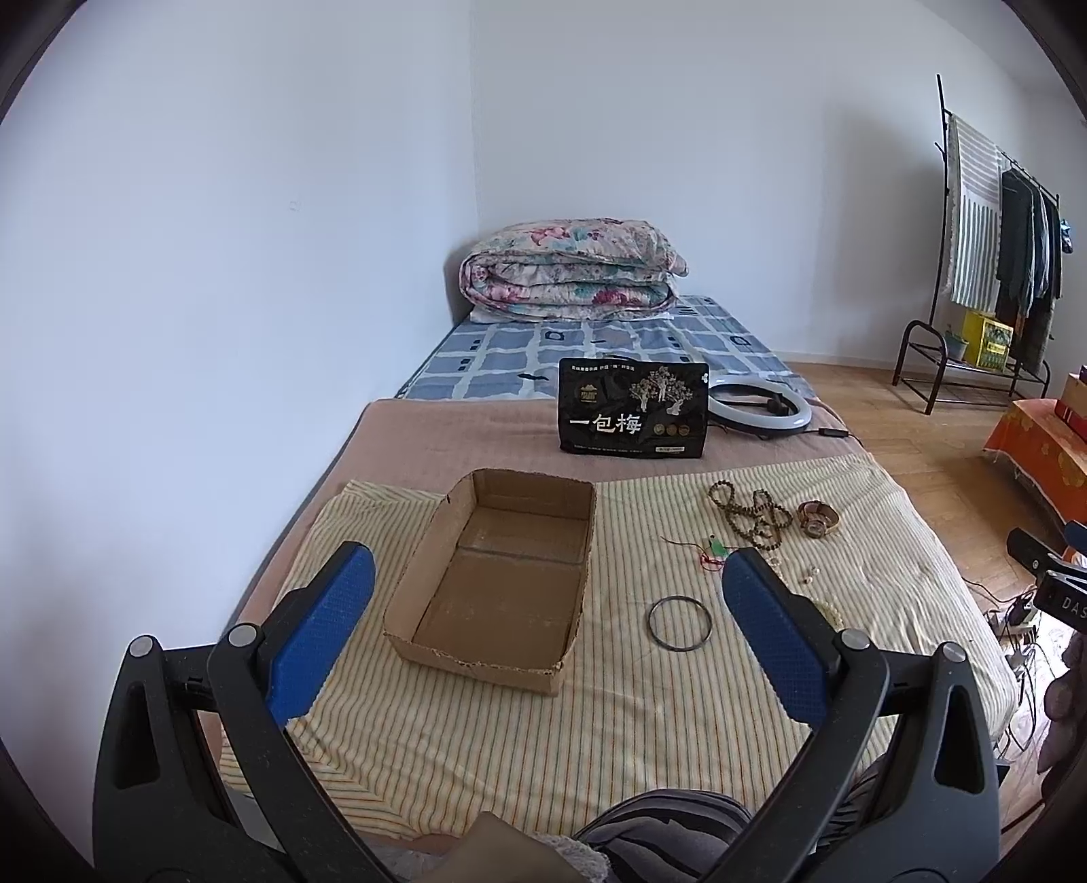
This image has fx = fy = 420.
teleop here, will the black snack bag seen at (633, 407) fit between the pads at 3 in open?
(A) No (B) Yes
(A)
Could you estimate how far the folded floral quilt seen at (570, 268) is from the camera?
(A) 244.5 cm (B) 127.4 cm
(B)
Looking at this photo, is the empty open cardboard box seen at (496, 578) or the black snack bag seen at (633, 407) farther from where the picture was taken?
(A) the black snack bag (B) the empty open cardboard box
(A)
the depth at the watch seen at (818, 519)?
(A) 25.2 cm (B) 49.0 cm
(B)
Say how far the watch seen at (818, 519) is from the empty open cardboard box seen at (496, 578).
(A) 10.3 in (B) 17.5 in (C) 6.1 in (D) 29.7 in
(B)
